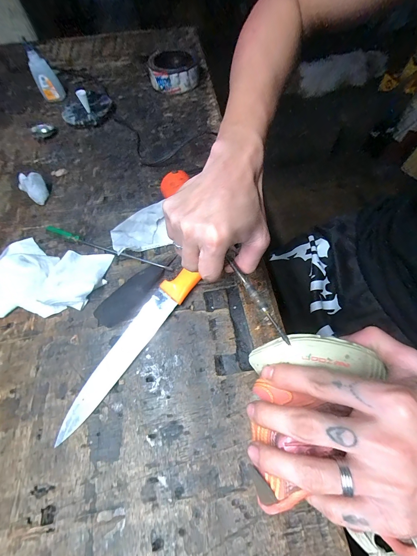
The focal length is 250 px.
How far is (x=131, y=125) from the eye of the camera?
1.599 feet

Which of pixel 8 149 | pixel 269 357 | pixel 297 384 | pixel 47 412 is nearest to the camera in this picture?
pixel 297 384

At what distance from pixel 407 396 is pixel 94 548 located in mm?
275

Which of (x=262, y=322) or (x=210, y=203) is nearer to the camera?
(x=210, y=203)

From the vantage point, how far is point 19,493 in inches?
9.07

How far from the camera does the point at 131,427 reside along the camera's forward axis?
25.2 cm

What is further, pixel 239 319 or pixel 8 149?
pixel 8 149

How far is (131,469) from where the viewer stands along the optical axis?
0.235 meters

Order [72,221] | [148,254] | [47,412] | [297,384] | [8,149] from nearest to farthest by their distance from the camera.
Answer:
[297,384], [47,412], [148,254], [72,221], [8,149]

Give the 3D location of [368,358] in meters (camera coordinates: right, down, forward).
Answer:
(0.124, 0.063, 0.193)

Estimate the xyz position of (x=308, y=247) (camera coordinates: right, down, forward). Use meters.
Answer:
(0.167, -0.051, 0.415)

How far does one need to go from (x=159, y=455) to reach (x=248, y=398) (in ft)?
0.335

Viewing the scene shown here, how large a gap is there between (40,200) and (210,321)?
336 millimetres

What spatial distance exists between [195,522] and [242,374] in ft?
0.424

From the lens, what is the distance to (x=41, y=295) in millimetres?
304

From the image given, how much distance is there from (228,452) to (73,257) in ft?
0.986

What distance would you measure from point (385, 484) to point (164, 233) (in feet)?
1.070

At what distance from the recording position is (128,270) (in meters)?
0.341

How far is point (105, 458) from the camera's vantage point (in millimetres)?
241

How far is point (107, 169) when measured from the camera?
435mm

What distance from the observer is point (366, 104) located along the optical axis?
308 millimetres

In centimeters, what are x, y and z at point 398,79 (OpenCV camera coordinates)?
(22.0, -23.0, 28.7)
